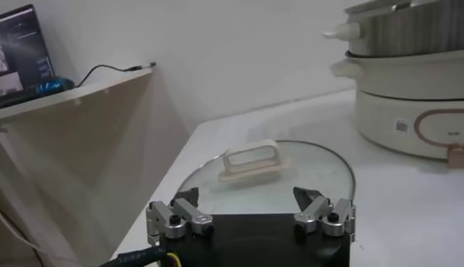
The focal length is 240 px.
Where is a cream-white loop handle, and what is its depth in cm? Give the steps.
Pixel: (233, 169)
Endpoints: (223, 162), (279, 151)
Apparent size = √((279 − 223)² + (162 − 151)²) = 57 px
Physical size ≈ 9.0 cm
Depth = focal length × physical size / apparent size = 240 × 9.0 / 57 = 37.9 cm
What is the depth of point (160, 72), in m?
0.740
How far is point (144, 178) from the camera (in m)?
0.892
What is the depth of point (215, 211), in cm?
34.6
